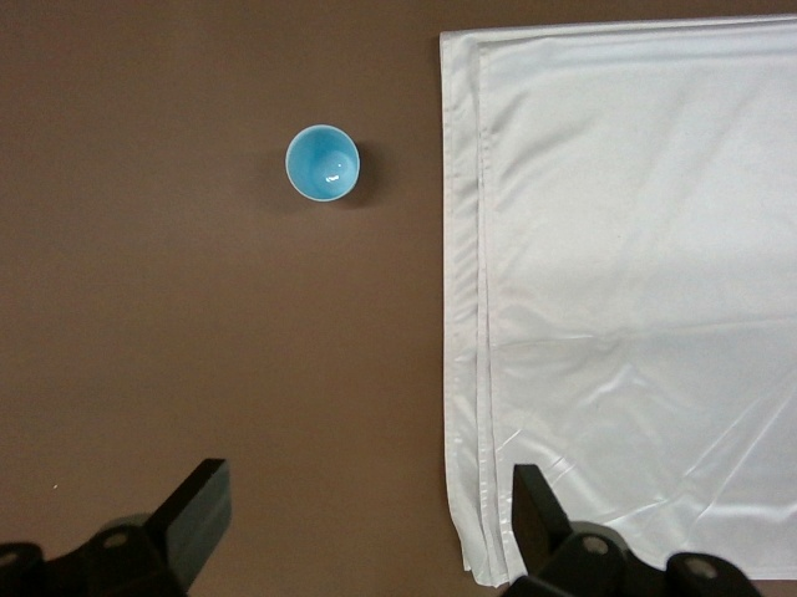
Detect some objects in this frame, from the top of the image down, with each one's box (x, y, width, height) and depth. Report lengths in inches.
white satin cloth: [441, 16, 356, 570]; 22.6 in
light blue cup: [285, 124, 75, 77]; 22.3 in

